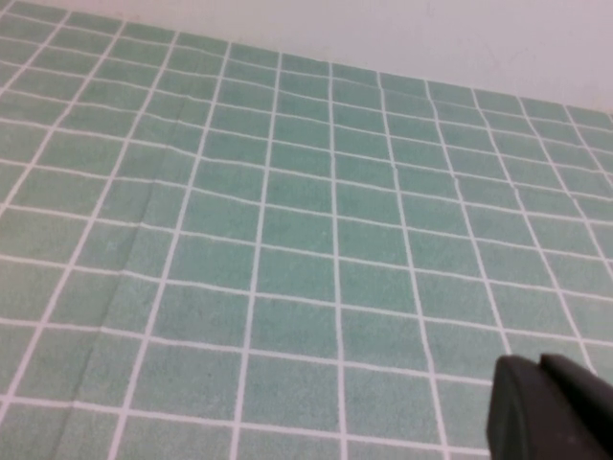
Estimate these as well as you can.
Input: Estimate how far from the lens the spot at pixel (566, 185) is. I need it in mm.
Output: 470
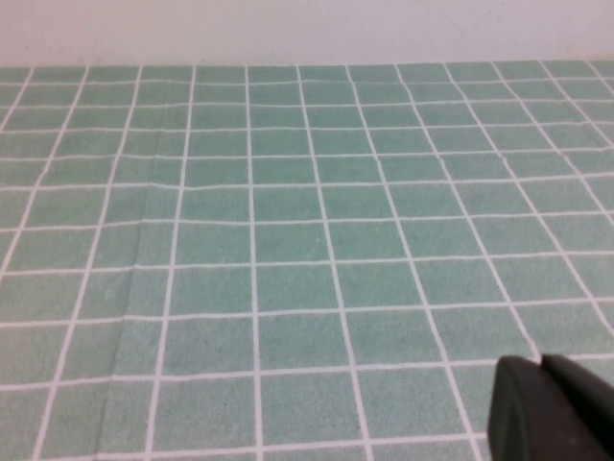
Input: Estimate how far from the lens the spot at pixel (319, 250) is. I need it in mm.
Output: 358
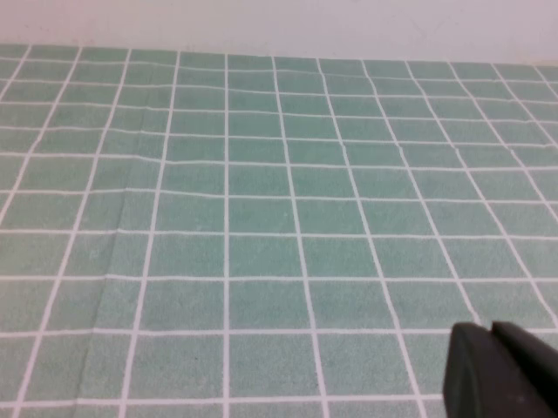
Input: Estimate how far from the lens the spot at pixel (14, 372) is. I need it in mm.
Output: 257
